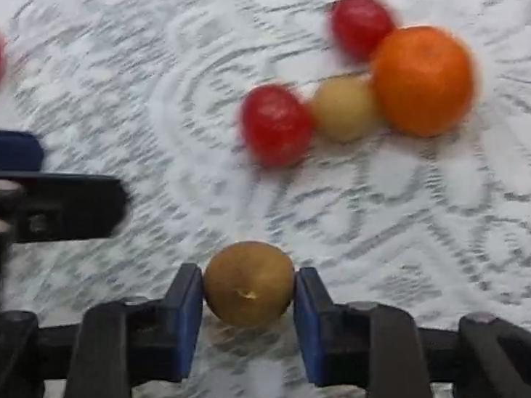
Suppose a sound pulse were emitted from the camera. Which would it hit later, the small tan fruit near 344,110 or the small brown round fruit near 248,279?
A: the small tan fruit
B: the small brown round fruit
A
A horizontal line sweeps up the photo from the bottom edge. Which of the red tomato near 276,123 or the small brown round fruit near 248,279 does it touch first?
A: the small brown round fruit
B: the red tomato
A
Were the small brown round fruit near 248,279 and the small tan fruit near 344,110 swapped, would the camera then see the small brown round fruit near 248,279 to the right or left of the small tan fruit near 344,110?
A: left
B: right
B
If a torch held at the camera lights two identical objects, which ends up lit more strongly, the small tan fruit near 344,110 or the small brown round fruit near 248,279?
A: the small tan fruit
B: the small brown round fruit
B
Which way should the wrist shift in the image, left or right, to go from hovering above the small tan fruit near 344,110 to hovering above the small brown round fruit near 248,279?
A: left
B: right
A
